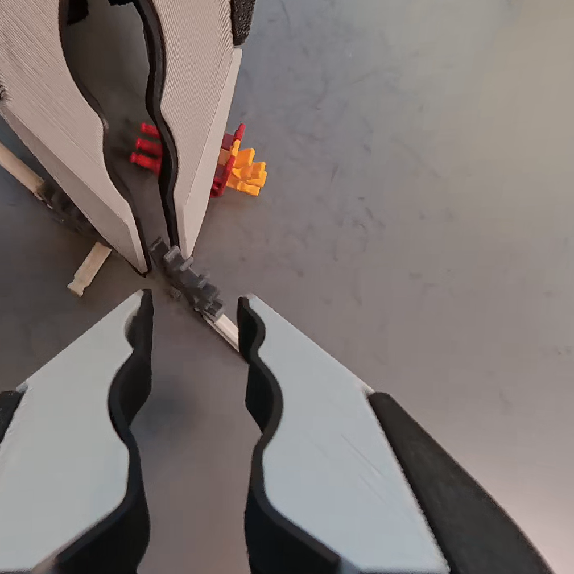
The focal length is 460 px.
What's the depth of the spot at (x=250, y=444) in this frame?
167 millimetres
i need the depth for the spot at (x=1, y=78)
106 millimetres
Which is further off, the spot at (x=474, y=102) or the spot at (x=193, y=74)?
The spot at (x=474, y=102)
Would you say the spot at (x=153, y=24) sits under 80 millimetres away from the camera? Write 1 for yes and 0 for no.
0
Which one is deeper in the image, the spot at (x=250, y=393) or the spot at (x=530, y=421)?
The spot at (x=530, y=421)
